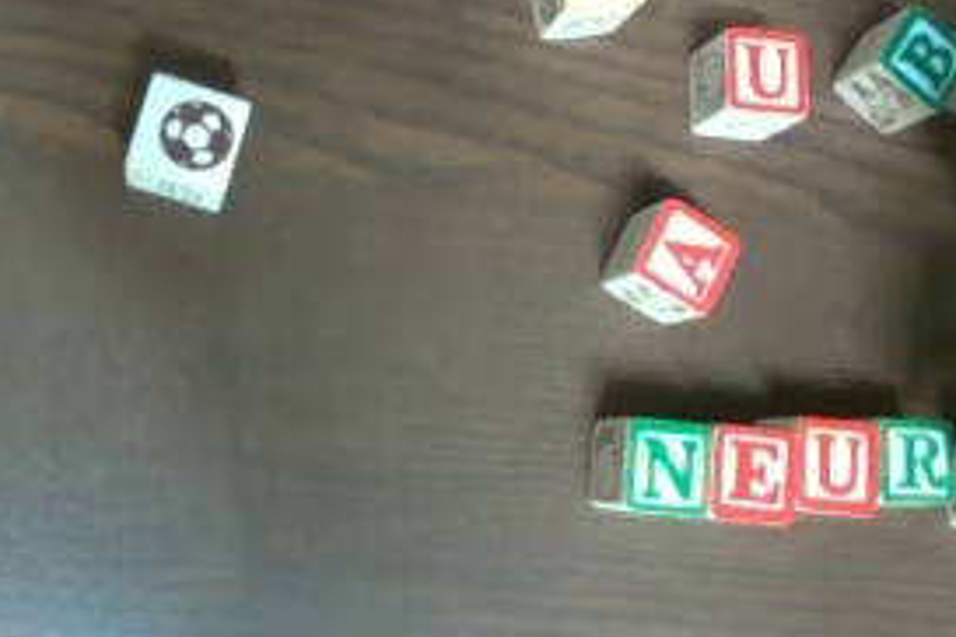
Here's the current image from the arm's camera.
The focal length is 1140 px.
(1) How wide is the patterned cube at (754, 61), for grasping purposes?
a) 6.3 centimeters
b) 3.9 centimeters
Solution: b
(2) how far away is the patterned cube at (754, 61) from the camera in this shot
a) 9.3 centimeters
b) 38.8 centimeters
c) 19.0 centimeters
Solution: b
